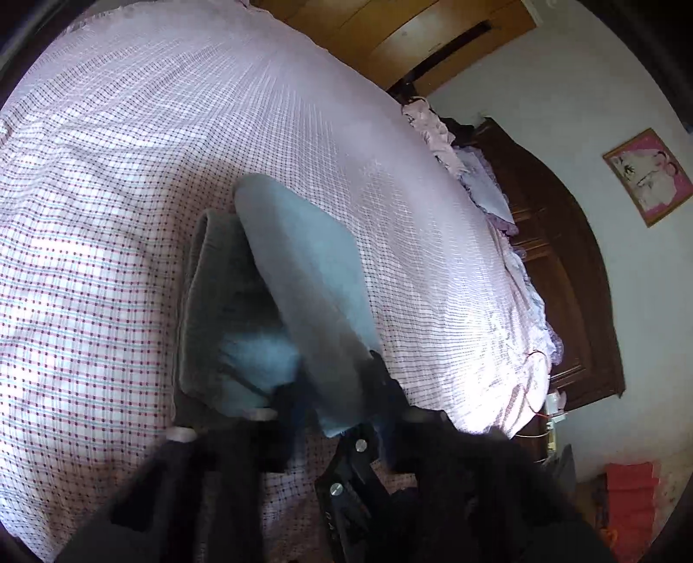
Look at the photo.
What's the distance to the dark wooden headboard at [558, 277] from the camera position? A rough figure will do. Approx. 99 centimetres.
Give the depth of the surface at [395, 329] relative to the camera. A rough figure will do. Approx. 31 centimetres.
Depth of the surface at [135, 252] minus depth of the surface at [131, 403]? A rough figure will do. Approx. 3 centimetres.
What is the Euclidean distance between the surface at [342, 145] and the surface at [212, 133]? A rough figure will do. Approx. 26 centimetres.
